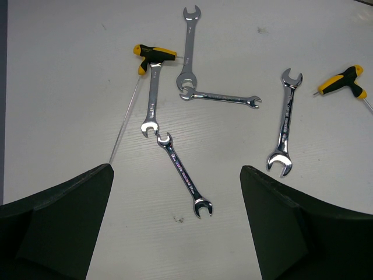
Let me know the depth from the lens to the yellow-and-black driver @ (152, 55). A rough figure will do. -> The yellow-and-black driver @ (152, 55) is at a depth of 39 centimeters.
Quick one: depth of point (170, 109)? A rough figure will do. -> The depth of point (170, 109) is 38 centimeters.
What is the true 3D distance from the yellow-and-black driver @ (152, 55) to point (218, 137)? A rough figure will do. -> The yellow-and-black driver @ (152, 55) and point (218, 137) are 18 centimeters apart.
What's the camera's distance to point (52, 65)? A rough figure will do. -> Point (52, 65) has a depth from the camera of 42 centimeters.
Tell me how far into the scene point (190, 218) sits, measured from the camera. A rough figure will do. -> Looking through the camera, point (190, 218) is about 34 centimeters away.
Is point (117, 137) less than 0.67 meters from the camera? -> Yes.
